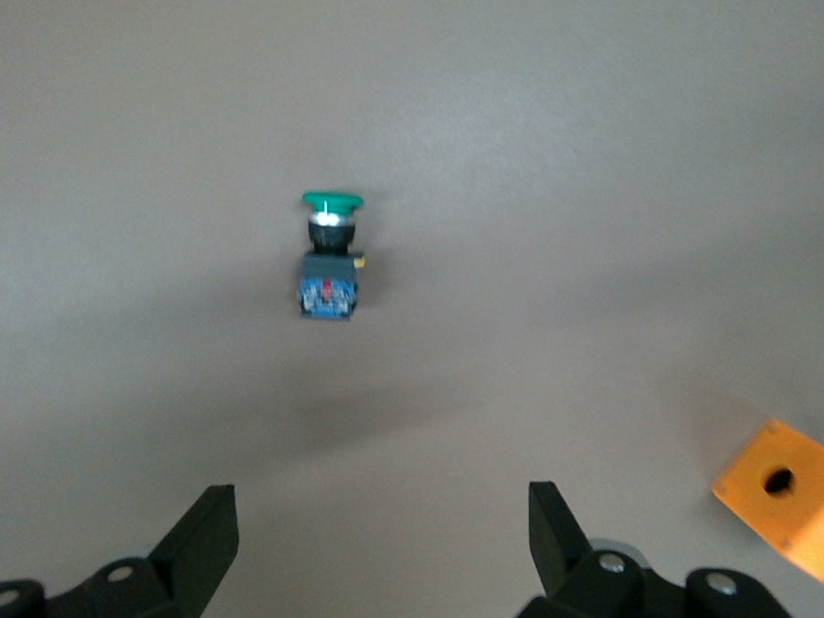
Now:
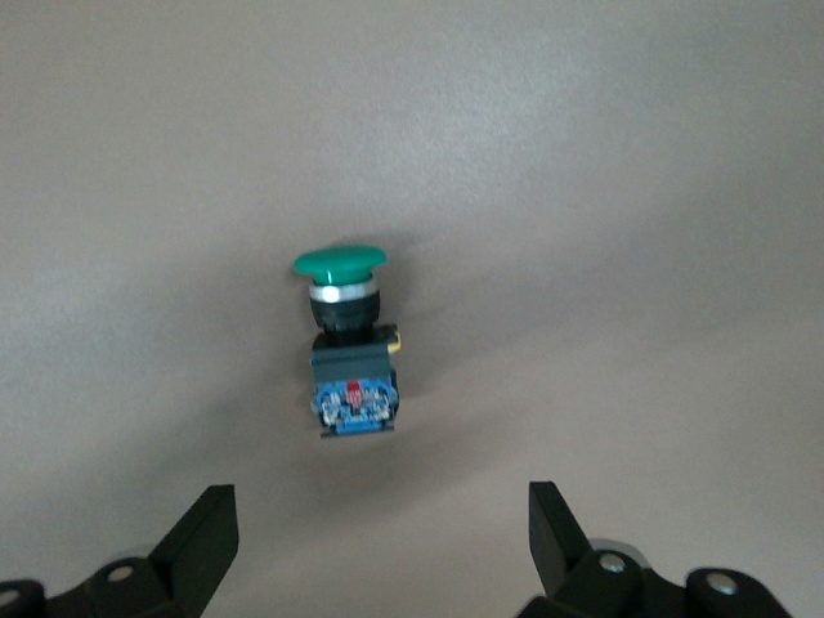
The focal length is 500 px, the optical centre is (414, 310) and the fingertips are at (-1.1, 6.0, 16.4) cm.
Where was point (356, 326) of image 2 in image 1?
[336, 244]
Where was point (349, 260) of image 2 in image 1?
[339, 199]
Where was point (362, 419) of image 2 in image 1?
[329, 309]
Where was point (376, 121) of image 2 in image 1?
[373, 111]
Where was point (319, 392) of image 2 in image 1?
[304, 283]
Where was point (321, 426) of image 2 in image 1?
[301, 309]
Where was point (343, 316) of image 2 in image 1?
[328, 236]
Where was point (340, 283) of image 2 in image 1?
[330, 212]
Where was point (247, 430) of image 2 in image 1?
[248, 309]
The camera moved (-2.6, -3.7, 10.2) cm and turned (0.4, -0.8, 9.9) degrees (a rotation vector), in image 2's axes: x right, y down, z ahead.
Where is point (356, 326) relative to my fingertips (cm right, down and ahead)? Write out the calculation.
Match in image 1: (336, 244)
Lens distortion: small
With the camera's turn undone = (336, 244) rotated by (-0.4, 0.8, -9.9) degrees = (333, 261)
Parallax in y = 261 - 326 = -65 px
Pixels from centre = 261 - 310 = -49 px
Depth = (focal length * move down - pixels from centre * move ahead) / parallax = (500 * (-3.7) - (-49) * 10.2) / (-65) = (-1850 - (-499.8)) / (-65) = -1350.2 / (-65) = 20.8 cm
Right of the camera = (x - centre x) * depth / focal length = (356 - 414) * 20.8 / 500 = -2.4 cm
Down from the camera = (y - centre y) * depth / focal length = (326 - 310) * 20.8 / 500 = 0.7 cm
Offset = (right, down, depth) - fingertips = (-2.4, 0.7, 20.8) - (-1.1, 6.0, 16.4) = (-1.3, -5.3, 4.4) cm
If I closed now, would that point be between the fingertips? no
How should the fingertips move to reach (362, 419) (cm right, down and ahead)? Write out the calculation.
Match in image 1: (329, 309)
Lens distortion: small
With the camera's turn undone = (329, 309) rotated by (-0.4, 0.8, -9.9) degrees = (338, 326)
Parallax in y = 326 - 419 = -93 px
Pixels from centre = 326 - 310 = 16 px
Depth = (focal length * move down - pixels from centre * move ahead) / parallax = (500 * (-3.7) - 16 * 10.2) / (-93) = (-1850 - 163.2) / (-93) = -2013.2 / (-93) = 21.6 cm
Right of the camera = (x - centre x) * depth / focal length = (362 - 414) * 21.6 / 500 = -2.2 cm
Down from the camera = (y - centre y) * depth / focal length = (419 - 310) * 21.6 / 500 = 4.7 cm
Offset = (right, down, depth) - fingertips = (-2.2, 4.7, 21.6) - (-1.1, 6.0, 16.4) = (-1.1, -1.3, 5.2) cm
If I closed now, would that point be between the fingertips? no
